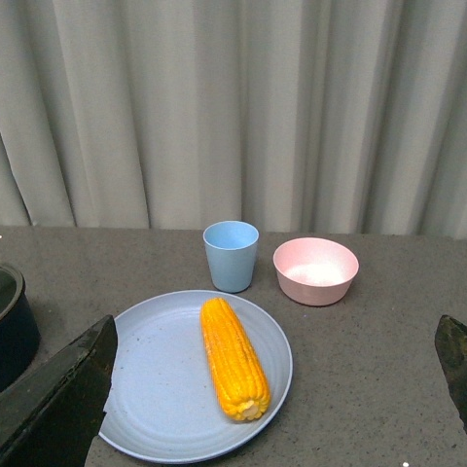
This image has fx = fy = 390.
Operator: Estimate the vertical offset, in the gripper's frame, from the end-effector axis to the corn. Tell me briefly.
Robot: Move 232 mm down.
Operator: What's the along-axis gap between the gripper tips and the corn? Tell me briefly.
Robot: I'd say 176 mm.
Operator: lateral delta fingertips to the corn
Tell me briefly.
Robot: 6 mm to the left or so.
